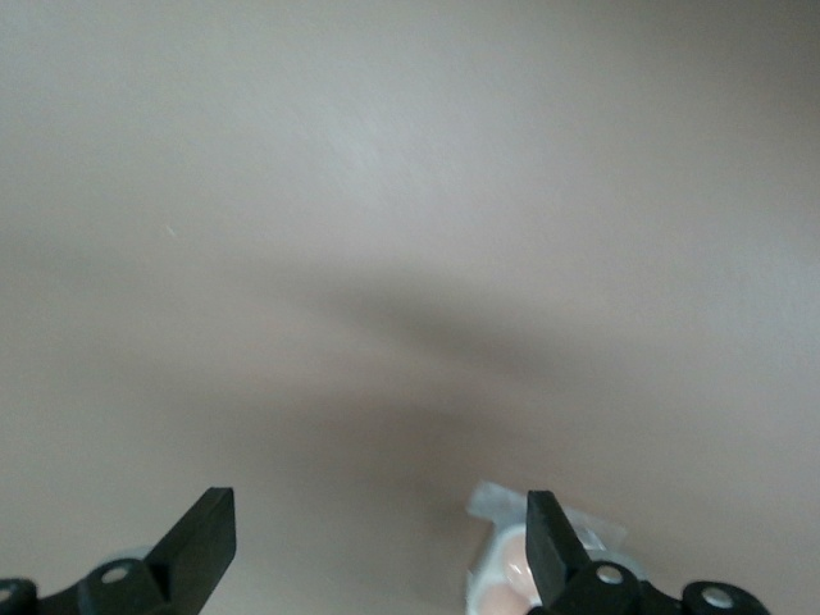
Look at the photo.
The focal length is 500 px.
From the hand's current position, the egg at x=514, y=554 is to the right.
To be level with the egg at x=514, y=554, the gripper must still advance 7.4 in.
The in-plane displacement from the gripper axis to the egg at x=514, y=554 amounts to 3.3 in to the right and 5.2 in down.
